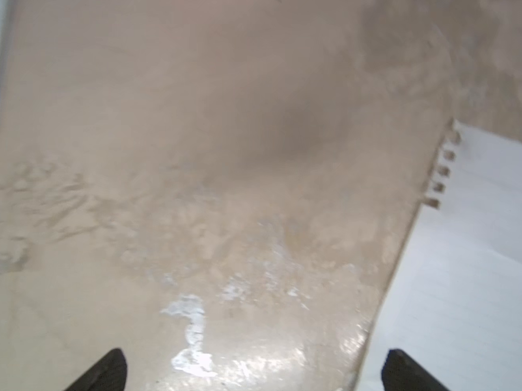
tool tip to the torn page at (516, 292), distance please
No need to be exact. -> 18 centimeters
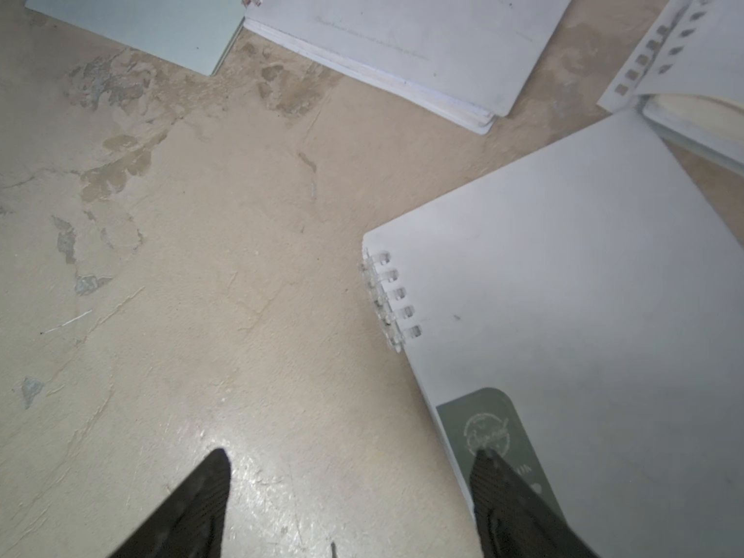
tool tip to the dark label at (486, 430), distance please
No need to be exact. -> 8 centimeters
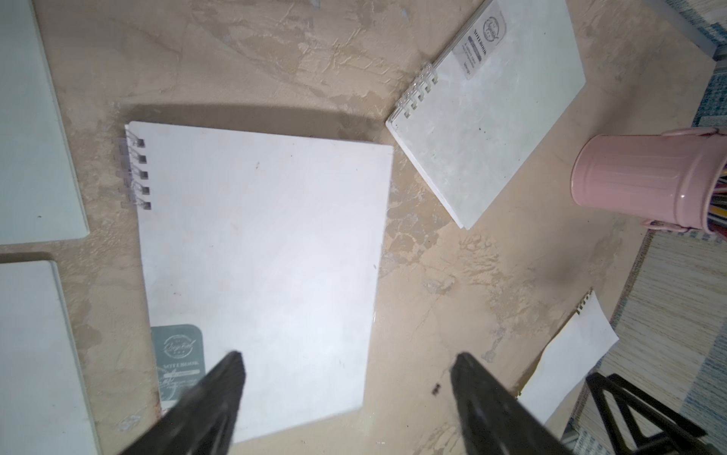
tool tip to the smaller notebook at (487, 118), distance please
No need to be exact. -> 26 centimeters
